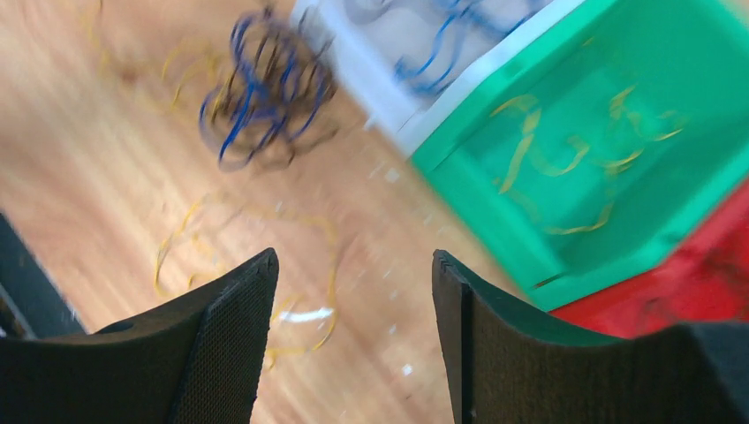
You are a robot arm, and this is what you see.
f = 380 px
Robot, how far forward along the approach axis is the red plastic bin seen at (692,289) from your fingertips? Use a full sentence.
The along-axis distance from the fingertips to the red plastic bin seen at (692,289) works out to 3.8 cm.
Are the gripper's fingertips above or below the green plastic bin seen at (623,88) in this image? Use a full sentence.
The gripper's fingertips appear below the green plastic bin seen at (623,88) in the image.
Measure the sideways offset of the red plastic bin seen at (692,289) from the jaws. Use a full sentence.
The lateral offset of the red plastic bin seen at (692,289) from the gripper fingertips is 21.4 cm to the right.
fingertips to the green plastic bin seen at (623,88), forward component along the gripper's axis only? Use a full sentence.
To be level with the green plastic bin seen at (623,88), the gripper must still advance 16.5 cm.
